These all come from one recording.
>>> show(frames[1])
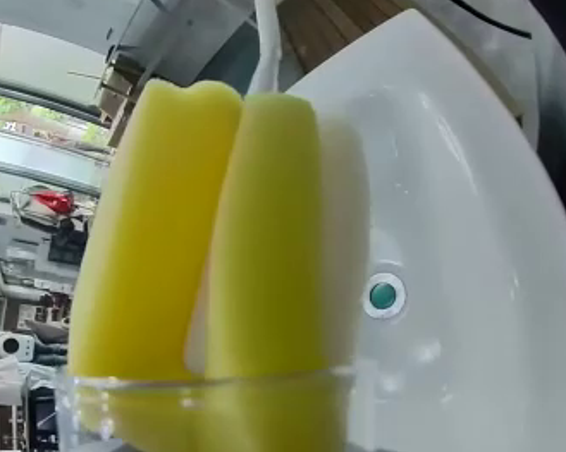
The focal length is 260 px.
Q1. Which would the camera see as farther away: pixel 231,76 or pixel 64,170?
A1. Pixel 64,170

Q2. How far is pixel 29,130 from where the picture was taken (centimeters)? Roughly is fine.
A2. 288cm

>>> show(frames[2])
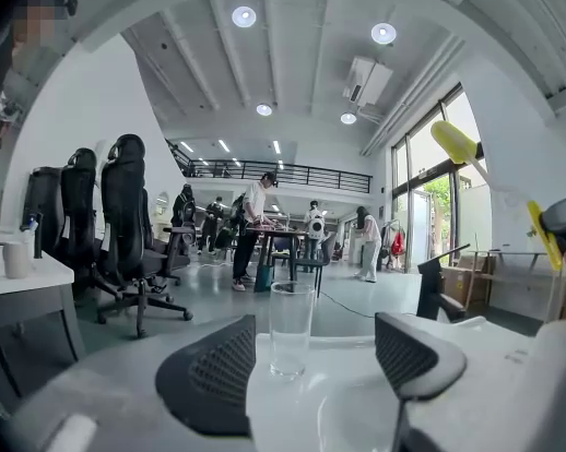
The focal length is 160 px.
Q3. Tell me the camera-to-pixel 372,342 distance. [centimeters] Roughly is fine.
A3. 25cm

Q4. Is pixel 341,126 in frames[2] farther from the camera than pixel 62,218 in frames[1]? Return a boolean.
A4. True

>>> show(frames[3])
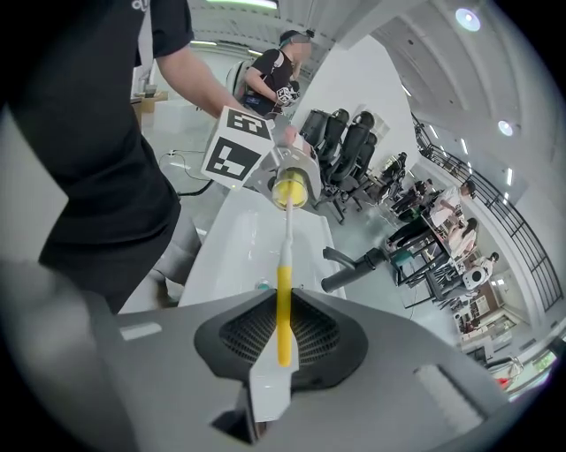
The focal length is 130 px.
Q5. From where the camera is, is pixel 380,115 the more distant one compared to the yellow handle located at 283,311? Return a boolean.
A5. True

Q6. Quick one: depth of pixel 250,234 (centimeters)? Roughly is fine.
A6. 37cm

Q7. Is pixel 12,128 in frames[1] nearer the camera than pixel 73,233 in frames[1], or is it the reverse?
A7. Pixel 12,128 in frames[1]

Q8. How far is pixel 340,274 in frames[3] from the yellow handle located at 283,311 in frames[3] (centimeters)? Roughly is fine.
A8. 25cm

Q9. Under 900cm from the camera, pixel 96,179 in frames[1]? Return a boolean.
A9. True

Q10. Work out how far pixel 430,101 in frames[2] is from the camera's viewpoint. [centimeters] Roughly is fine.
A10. 240cm

